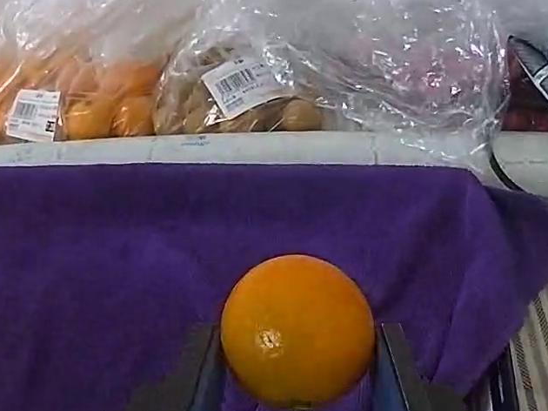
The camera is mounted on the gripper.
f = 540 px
Q1. Between the purple towel and the smooth round orange at x=294, y=322, which is at greater depth? Reply in plain English.
A1. Between the purple towel and the smooth round orange at x=294, y=322, the object deeper in the scene is the purple towel.

Q2. width of the smooth round orange at x=294, y=322? Reply in plain English.
A2. In reality, the smooth round orange at x=294, y=322 is 0.033 meters wide.

